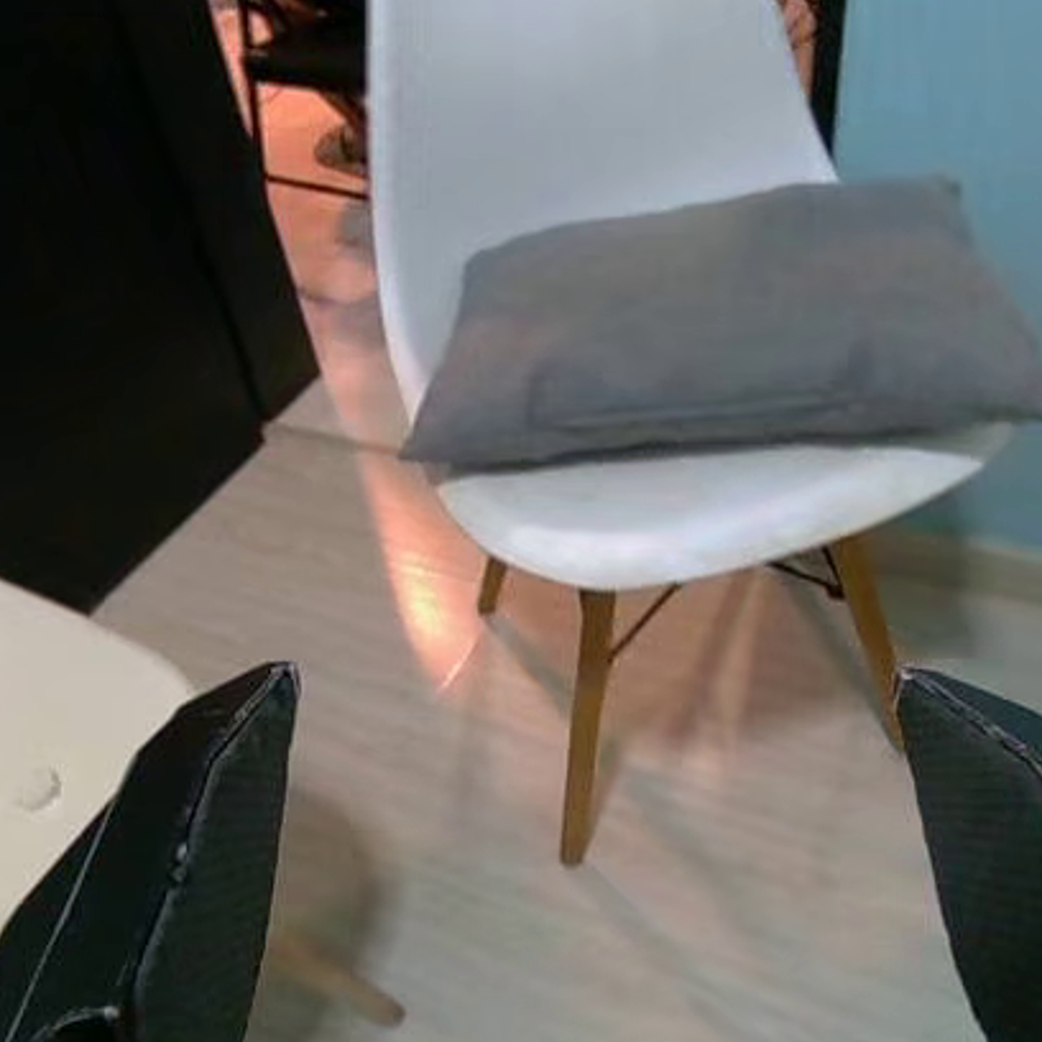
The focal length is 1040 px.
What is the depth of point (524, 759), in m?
1.05
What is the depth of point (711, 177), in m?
0.88
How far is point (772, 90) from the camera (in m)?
0.86
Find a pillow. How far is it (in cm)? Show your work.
Position in the image: (800, 310)
Edges: (450, 339), (1010, 298)
Span in the image = √((1010 - 450)² + (339 - 298)²) = 561 px
Physical span ≈ 37.0 cm
Distance = focal length × physical span / span in the image = 1040 × 37.0 / 561 = 68.6 cm
